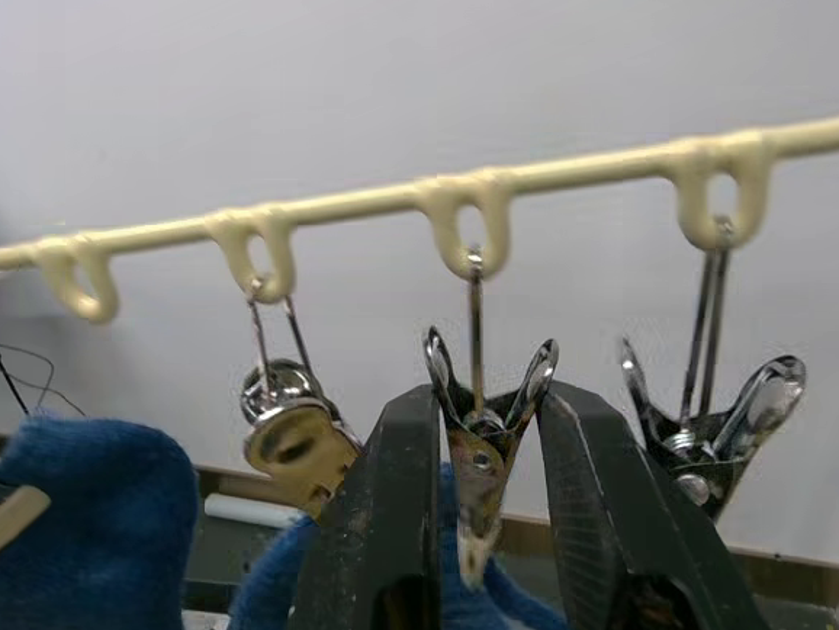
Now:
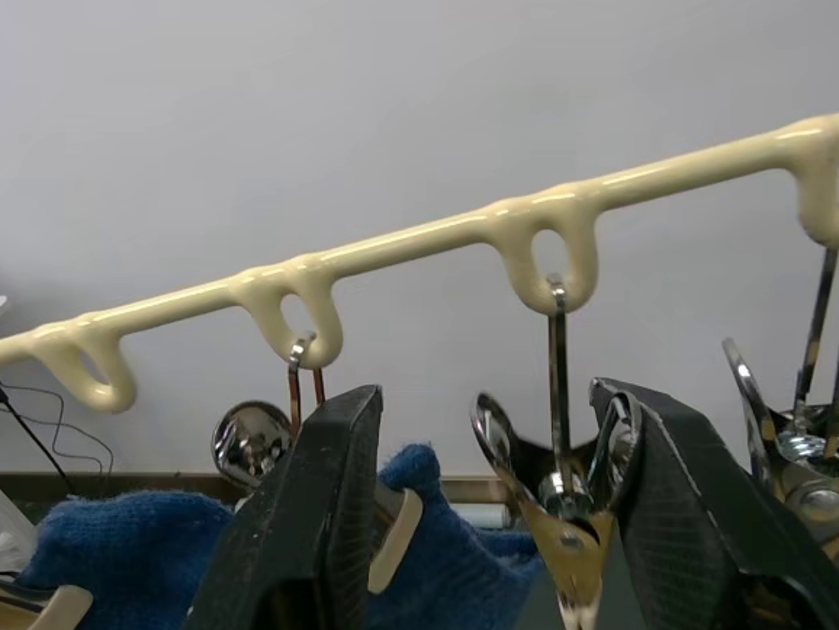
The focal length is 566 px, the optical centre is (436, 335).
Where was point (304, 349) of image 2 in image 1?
moved
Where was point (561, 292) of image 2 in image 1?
moved
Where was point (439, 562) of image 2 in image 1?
moved
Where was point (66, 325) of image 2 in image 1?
moved
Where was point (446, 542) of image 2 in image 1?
moved
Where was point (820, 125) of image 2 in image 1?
moved
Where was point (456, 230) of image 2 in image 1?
moved
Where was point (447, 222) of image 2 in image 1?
moved
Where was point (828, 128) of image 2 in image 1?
moved
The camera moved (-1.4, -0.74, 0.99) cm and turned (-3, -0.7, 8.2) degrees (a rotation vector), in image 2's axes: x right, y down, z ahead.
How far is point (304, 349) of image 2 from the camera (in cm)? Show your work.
Same point in image 1: it moved, so can't triangulate
Estimated depth ≈ 11.8 cm
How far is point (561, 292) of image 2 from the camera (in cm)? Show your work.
Same point in image 1: it moved, so can't triangulate
Estimated depth ≈ 10.9 cm
